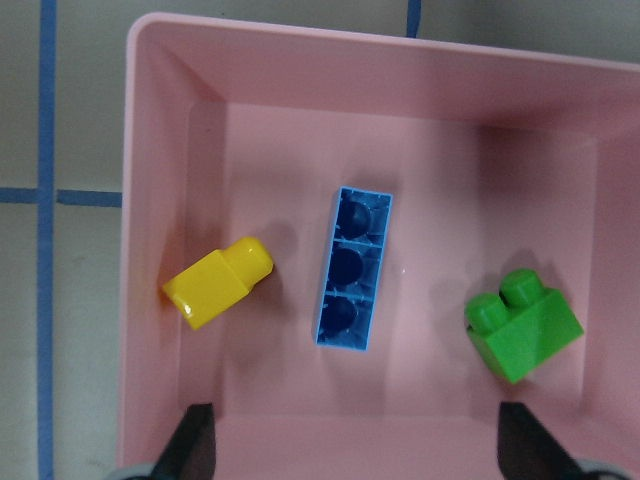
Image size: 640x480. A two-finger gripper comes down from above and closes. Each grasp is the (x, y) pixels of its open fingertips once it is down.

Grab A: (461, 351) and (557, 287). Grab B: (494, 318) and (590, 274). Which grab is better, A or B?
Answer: A

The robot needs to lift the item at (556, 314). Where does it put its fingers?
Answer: [[455, 339], [534, 265]]

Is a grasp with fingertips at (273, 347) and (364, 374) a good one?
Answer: No

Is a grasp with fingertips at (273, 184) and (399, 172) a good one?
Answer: No

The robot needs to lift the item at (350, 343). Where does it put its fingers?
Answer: [[305, 258], [387, 273]]

